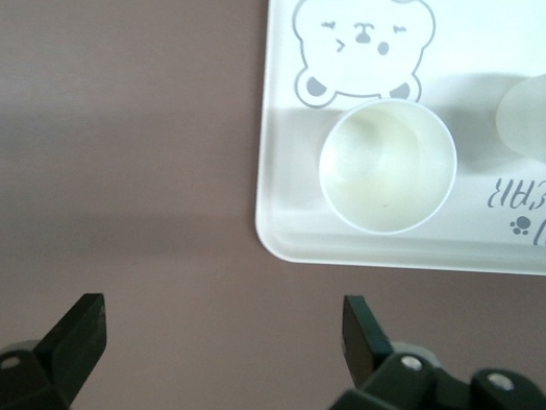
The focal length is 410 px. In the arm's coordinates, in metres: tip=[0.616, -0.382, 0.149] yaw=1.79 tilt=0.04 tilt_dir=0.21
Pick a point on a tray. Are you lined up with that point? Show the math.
Tray: at (496, 3)
Spot straight below the gripper: (236, 219)
Gap right in the picture ≈ 0.191 m
Gap up in the picture ≈ 0.158 m
Picture right, in the arm's axes = (cos(yaw), sin(yaw)) = (cos(1.79), sin(1.79)) = (-0.217, 0.976)
Picture up, in the arm's axes = (-sin(yaw), cos(yaw)) = (-0.976, -0.217)
Move = gap right × picture right + gap up × picture up = 0.191 × (-0.217, 0.976) + 0.158 × (-0.976, -0.217) = (-0.196, 0.152) m
New position = tip + move = (0.616, -0.382) + (-0.196, 0.152) = (0.420, -0.230) m
Distance to move = √((-0.196)² + 0.152²) = 0.248 m
Lined up (within 0.02 m)? 0.248 ≥ 0.02, so no
